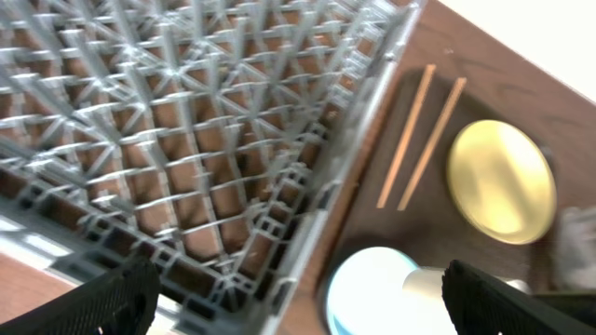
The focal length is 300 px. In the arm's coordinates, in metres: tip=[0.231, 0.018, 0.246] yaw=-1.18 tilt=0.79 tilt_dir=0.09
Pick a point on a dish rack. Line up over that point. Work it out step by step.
Dish rack: pixel (189, 107)
Where the gripper would land: (232, 261)
Error right in the picture ≈ -0.062 m
Error up in the picture ≈ 0.170 m
Picture right, in the arm's axes = (cos(yaw), sin(yaw)) = (cos(-1.18), sin(-1.18)) = (0.381, -0.925)
Picture up, in the arm's axes = (-sin(yaw), cos(yaw)) = (0.925, 0.381)
Move = error right × picture right + error up × picture up = -0.062 × (0.381, -0.925) + 0.170 × (0.925, 0.381) = (0.134, 0.122) m
New position = tip + move = (0.231, 0.018) + (0.134, 0.122) = (0.365, 0.140) m
Distance to move = √(0.134² + 0.122²) = 0.181 m
Lined up already (within 0.02 m)? 0.181 ≥ 0.02, so no
